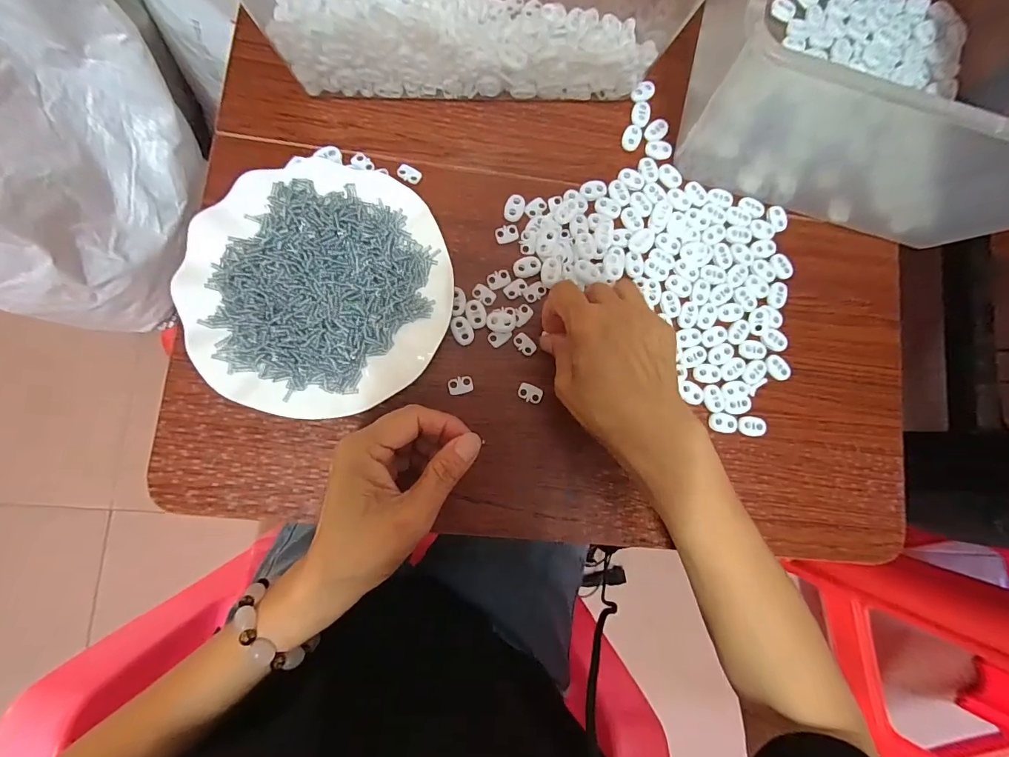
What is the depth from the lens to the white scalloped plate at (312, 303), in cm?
31.8
